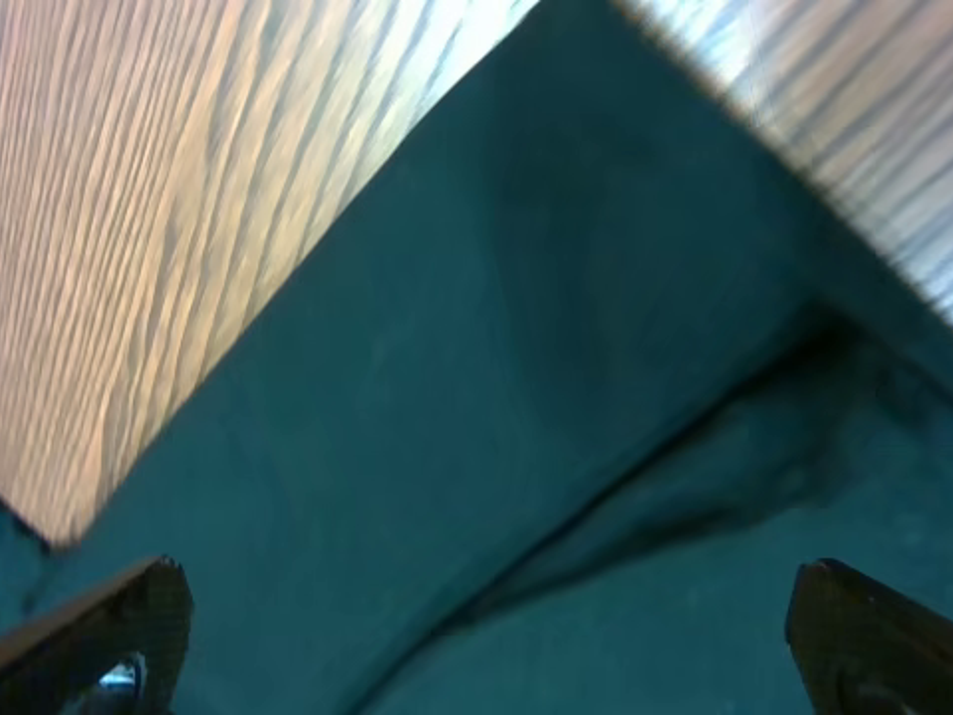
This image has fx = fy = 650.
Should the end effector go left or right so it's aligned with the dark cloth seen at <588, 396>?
right
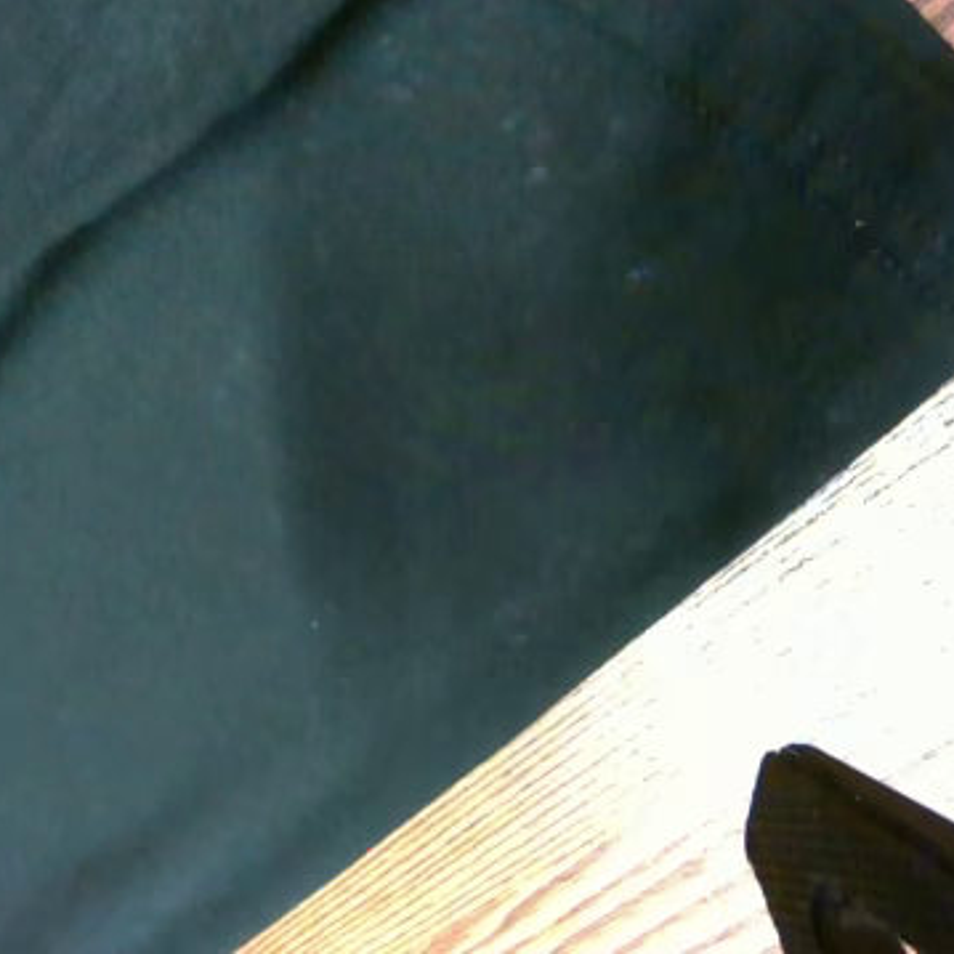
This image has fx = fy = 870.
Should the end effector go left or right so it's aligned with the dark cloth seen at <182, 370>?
left
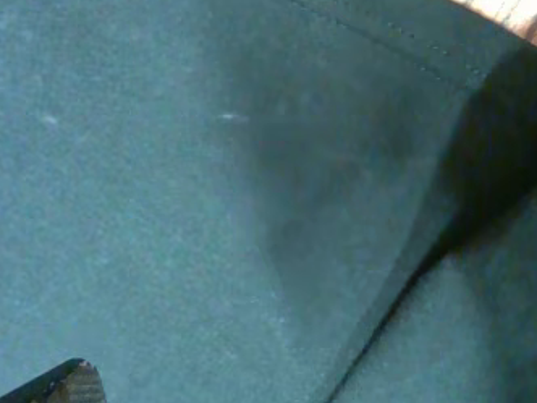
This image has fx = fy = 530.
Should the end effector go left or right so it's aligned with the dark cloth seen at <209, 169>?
left
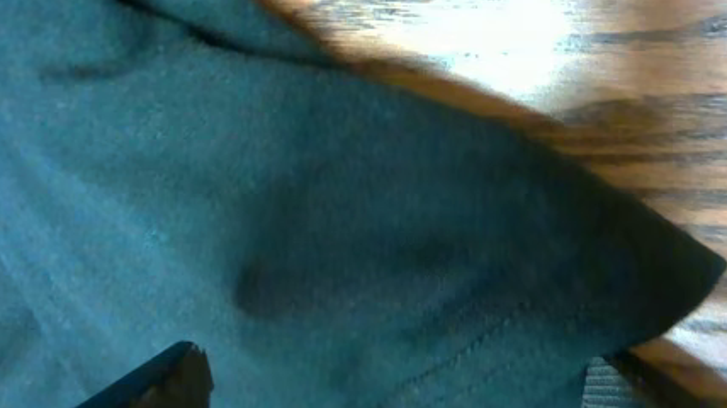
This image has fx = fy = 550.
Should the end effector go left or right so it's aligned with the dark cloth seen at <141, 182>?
left
